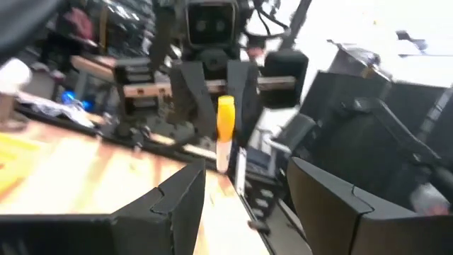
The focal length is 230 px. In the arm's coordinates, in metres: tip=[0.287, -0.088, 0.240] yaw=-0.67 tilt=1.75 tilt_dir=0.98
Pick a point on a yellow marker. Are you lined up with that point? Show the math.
Yellow marker: at (225, 112)
Going straight down, the gripper lands: below the image
Gap right in the image: about -0.020 m
Gap up in the image: about 0.051 m
Image right, in the arm's axes = (cos(yaw), sin(yaw)) = (cos(-0.67), sin(-0.67)) = (0.784, -0.621)
Image up, in the arm's axes = (-sin(yaw), cos(yaw)) = (0.621, 0.784)
Move = gap right * image right + gap up * image up = -0.020 * (0.784, -0.621) + 0.051 * (0.621, 0.784) = (0.016, 0.052) m
Goal = tip + move = (0.287, -0.088) + (0.016, 0.052) = (0.303, -0.036) m
Distance to move = sqrt(0.016^2 + 0.052^2) = 0.054 m
Lined up (within 0.02 m)? 0.054 >= 0.02, so no
